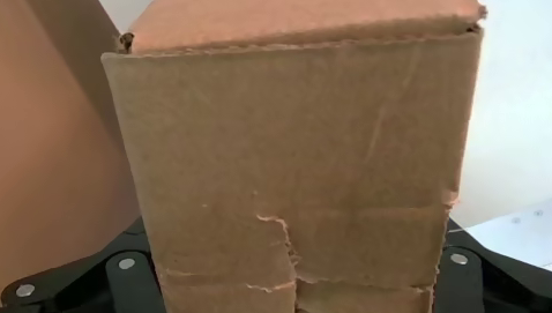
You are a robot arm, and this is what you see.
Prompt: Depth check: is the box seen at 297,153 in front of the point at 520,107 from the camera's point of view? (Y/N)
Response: Y

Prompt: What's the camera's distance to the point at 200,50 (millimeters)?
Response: It's roughly 69 millimeters from the lens.

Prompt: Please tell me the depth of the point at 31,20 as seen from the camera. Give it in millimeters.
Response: It's about 305 millimeters away.

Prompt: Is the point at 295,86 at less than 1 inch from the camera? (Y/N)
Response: N

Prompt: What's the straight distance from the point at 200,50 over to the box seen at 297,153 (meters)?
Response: Somewhere around 0.021 meters.

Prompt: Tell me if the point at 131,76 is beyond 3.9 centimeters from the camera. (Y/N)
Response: Y

